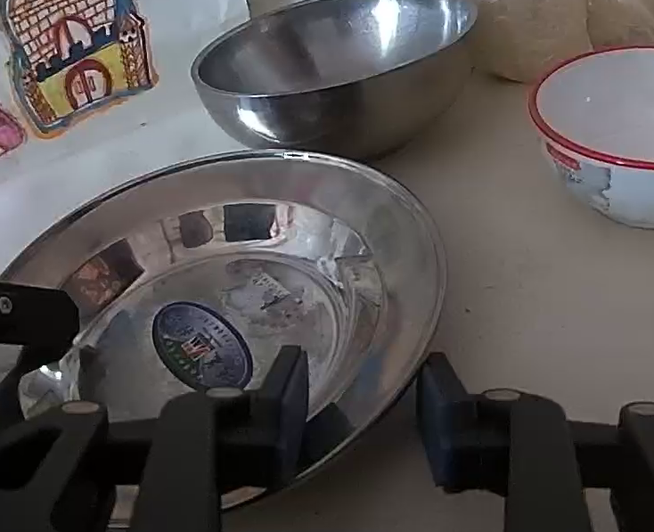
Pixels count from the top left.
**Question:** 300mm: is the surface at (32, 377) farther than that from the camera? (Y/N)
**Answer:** N

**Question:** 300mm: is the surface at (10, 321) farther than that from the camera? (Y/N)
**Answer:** N

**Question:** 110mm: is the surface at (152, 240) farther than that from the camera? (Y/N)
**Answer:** Y

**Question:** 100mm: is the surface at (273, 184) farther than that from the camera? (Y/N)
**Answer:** Y

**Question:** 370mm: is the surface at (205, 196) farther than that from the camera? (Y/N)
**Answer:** N

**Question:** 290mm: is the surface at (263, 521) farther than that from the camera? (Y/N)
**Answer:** N

